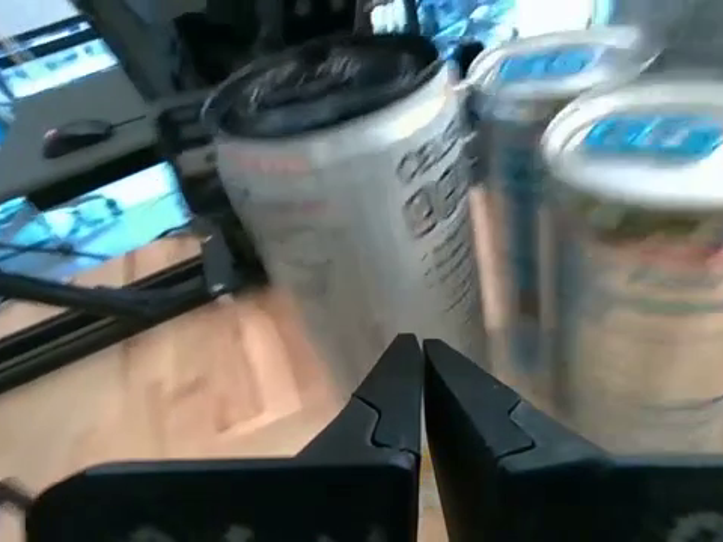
distance from camera to the point at column 351, row 146 = 9.3 centimetres.
farther from camera (the point at column 15, row 381 vs the point at column 651, row 199) = The point at column 15, row 381.
more distant of the point at column 634, row 204 / the point at column 18, row 353 = The point at column 18, row 353.
line length the point at column 169, row 35 to the point at column 651, row 199 = 32.3 centimetres.
